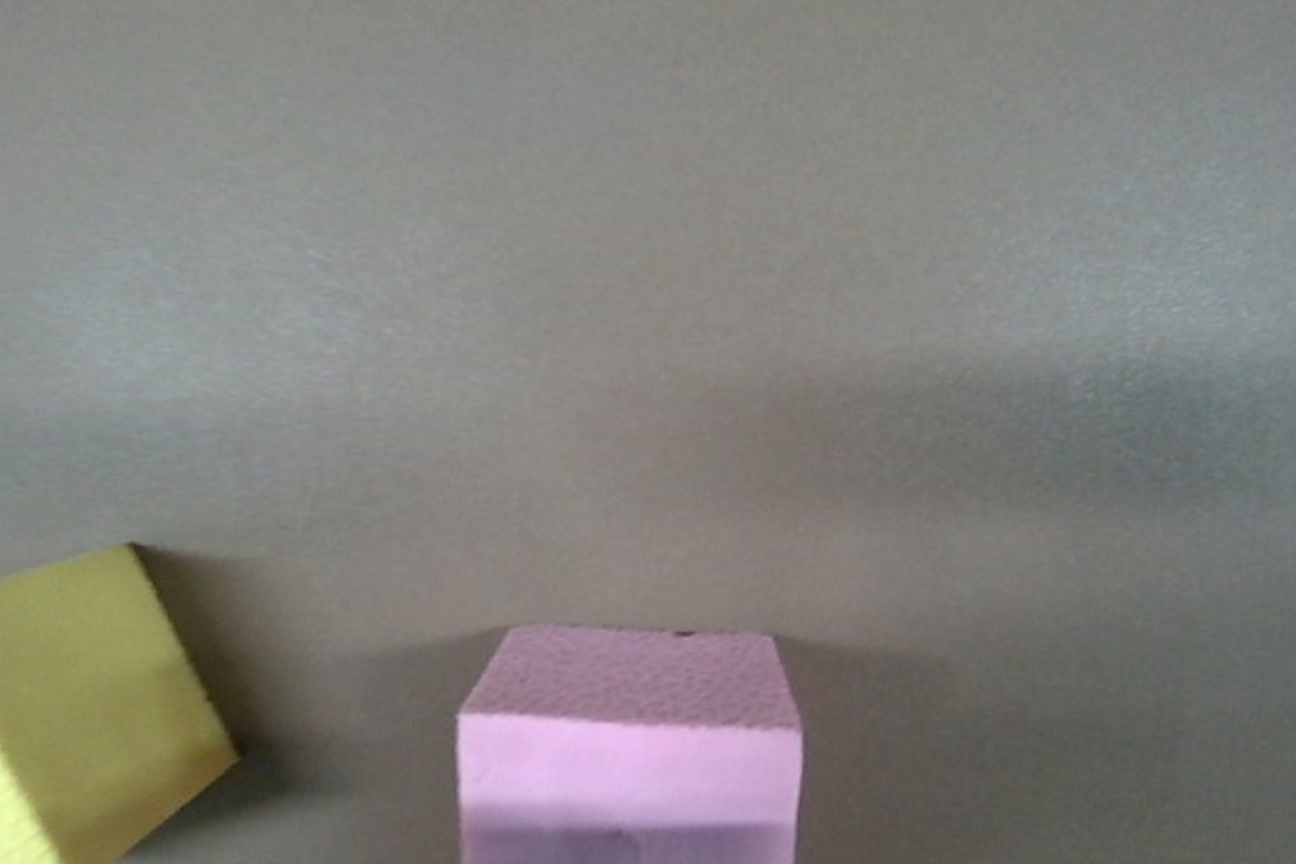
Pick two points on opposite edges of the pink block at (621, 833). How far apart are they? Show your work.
Actual size ≈ 5.8 cm
Opposite edges: (463, 824), (793, 843)
Size in pixels = sqrt((793 - 463)^2 + (843 - 824)^2) = 331 px
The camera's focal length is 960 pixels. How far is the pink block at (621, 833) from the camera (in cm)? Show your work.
Depth = focal length * actual size / size in pixels = 960 * 5.8 / 331 = 16.8 cm
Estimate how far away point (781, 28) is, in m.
0.196
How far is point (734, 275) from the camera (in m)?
0.206
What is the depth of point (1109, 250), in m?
0.201
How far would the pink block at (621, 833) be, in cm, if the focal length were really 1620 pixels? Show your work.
Depth = focal length * actual size / size in pixels = 1620 * 5.8 / 331 = 28.4 cm
